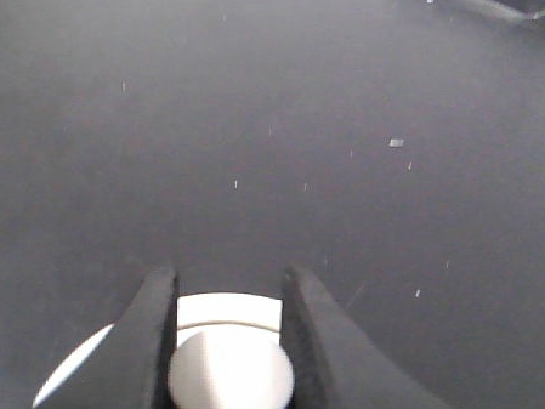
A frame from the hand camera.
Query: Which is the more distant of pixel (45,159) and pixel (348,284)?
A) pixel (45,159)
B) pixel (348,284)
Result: A)
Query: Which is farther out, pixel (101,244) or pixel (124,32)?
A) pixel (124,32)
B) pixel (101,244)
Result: A)
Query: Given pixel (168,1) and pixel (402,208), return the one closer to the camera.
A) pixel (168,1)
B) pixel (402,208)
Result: B)
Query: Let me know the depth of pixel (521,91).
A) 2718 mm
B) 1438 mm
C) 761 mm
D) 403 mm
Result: D)
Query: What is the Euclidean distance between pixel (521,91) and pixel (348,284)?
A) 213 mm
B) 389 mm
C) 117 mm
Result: A)
